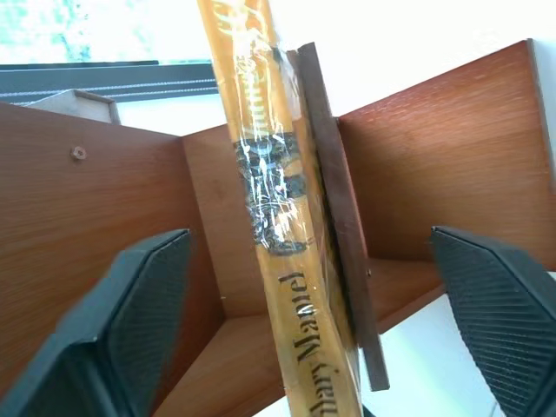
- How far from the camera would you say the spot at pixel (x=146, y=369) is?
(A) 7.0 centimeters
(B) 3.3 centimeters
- (A)
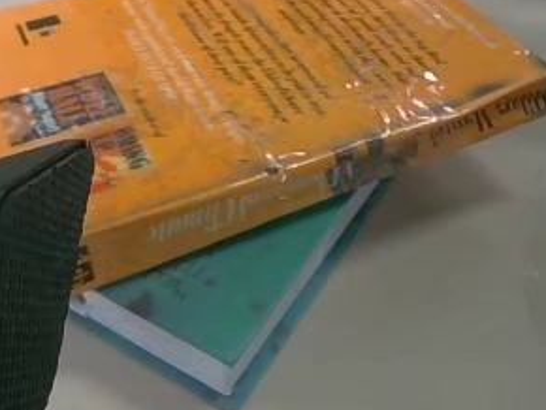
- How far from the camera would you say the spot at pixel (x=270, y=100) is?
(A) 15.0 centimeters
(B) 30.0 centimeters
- (B)
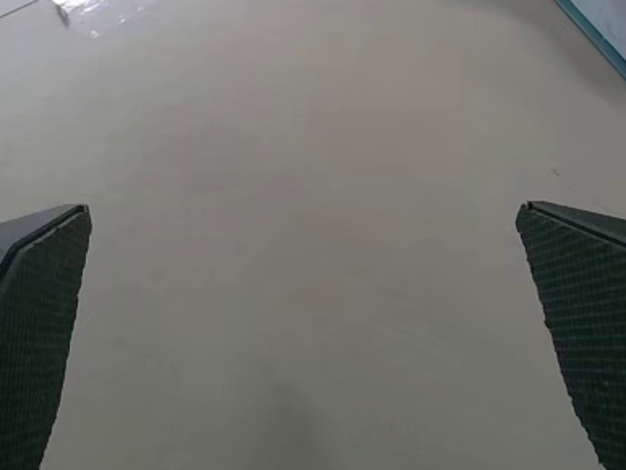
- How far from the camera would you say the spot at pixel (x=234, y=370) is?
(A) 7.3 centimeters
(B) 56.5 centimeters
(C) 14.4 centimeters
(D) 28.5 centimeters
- (C)
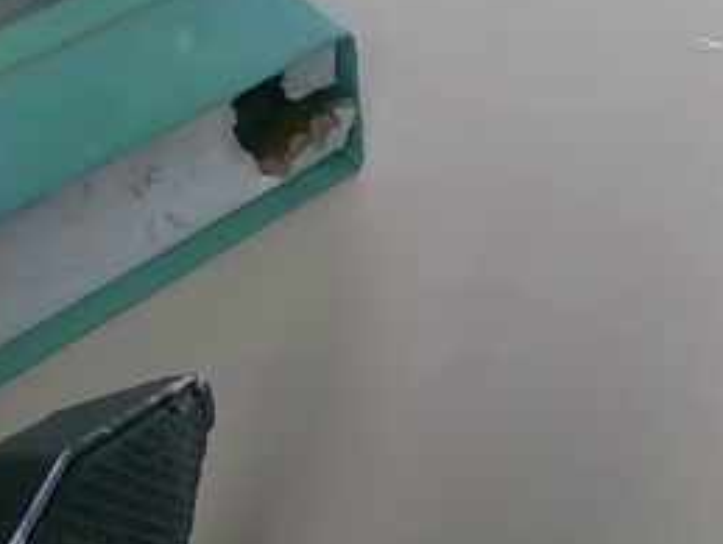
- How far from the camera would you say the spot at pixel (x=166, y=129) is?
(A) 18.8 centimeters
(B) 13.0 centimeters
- (A)
